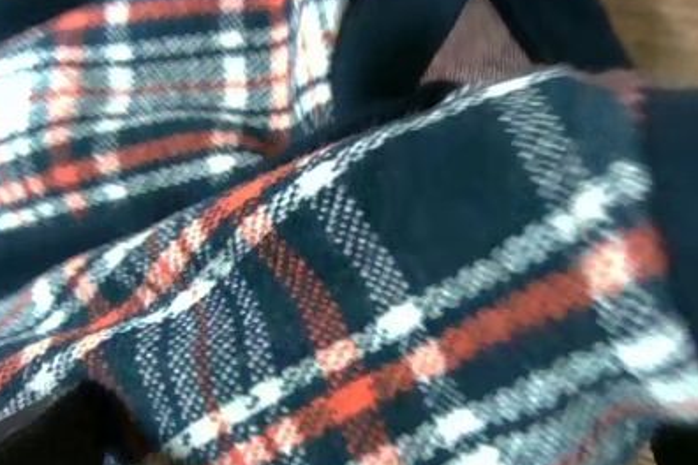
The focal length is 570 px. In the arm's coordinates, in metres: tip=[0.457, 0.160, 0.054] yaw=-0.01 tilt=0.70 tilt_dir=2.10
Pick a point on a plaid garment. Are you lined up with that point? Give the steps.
Plaid garment: pixel (385, 339)
Where the gripper would land if it went straight down: (391, 414)
Error right in the image ≈ 0.007 m
Error up in the image ≈ 0.014 m
Image right, in the arm's axes = (cos(yaw), sin(yaw)) = (cos(-0.01), sin(-0.01)) = (1.000, -0.010)
Image up, in the arm's axes = (-sin(yaw), cos(yaw)) = (0.010, 1.000)
Move = error right × image right + error up × image up = 0.007 × (1.000, -0.010) + 0.014 × (0.010, 1.000) = (0.007, 0.014) m
New position = tip + move = (0.457, 0.160) + (0.007, 0.014) = (0.464, 0.174) m
Distance to move = √(0.007² + 0.014²) = 0.016 m
Lined up (within 0.02 m)? 0.016 < 0.02, so yes
